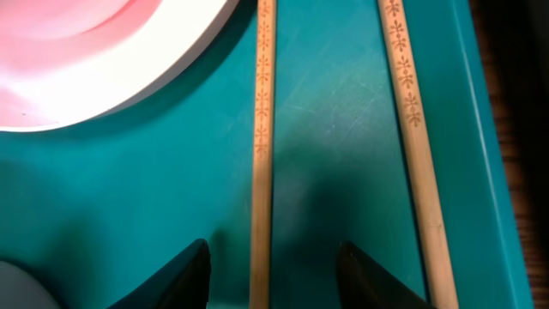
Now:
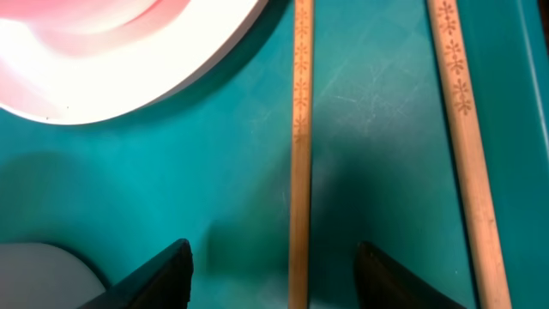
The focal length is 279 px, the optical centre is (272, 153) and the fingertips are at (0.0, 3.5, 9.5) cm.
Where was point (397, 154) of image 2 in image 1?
[356, 165]
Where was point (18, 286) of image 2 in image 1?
out of view
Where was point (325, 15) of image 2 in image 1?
[287, 29]
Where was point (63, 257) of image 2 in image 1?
[23, 278]
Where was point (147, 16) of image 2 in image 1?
[119, 19]
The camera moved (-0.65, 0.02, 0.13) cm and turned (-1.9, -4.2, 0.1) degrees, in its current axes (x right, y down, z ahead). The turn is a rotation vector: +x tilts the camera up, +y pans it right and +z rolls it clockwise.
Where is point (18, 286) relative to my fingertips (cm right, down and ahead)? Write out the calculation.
In image 1: out of view, so can't triangulate
Depth ~ 9.7 cm
Right of the camera = (x - centre x) * depth / focal length = (18 - 272) * 9.7 / 279 = -8.8 cm
Down from the camera = (y - centre y) * depth / focal length = (286 - 153) * 9.7 / 279 = 4.6 cm
From the fingertips = (right, down, depth) - fingertips = (-8.8, 4.6, 9.7) - (0.0, 3.5, 9.5) = (-8.8, 1.1, 0.2) cm
Between the fingers? no
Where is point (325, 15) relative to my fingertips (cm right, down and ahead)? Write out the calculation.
In image 1: (287, 29)
Lens distortion: small
Without the rotation = (287, 29) rotated by (1.9, 4.2, -0.1) degrees = (308, 17)
Disparity in x = 308 - 325 = -17 px
Pixels from centre = 308 - 272 = 36 px
Depth = (focal length * move right - pixels from centre * move ahead) / disparity = (279 * (-0.65) - 36 * 0.13) / (-17) = (-181.35 - 4.68) / (-17) = -186.03 / (-17) = 10.9 cm
Right of the camera = (x - centre x) * depth / focal length = (325 - 272) * 10.9 / 279 = 2.1 cm
Down from the camera = (y - centre y) * depth / focal length = (15 - 153) * 10.9 / 279 = -5.4 cm
From the fingertips = (right, down, depth) - fingertips = (2.1, -5.4, 10.9) - (0.0, 3.5, 9.5) = (2.1, -8.9, 1.4) cm
Between the fingers? no
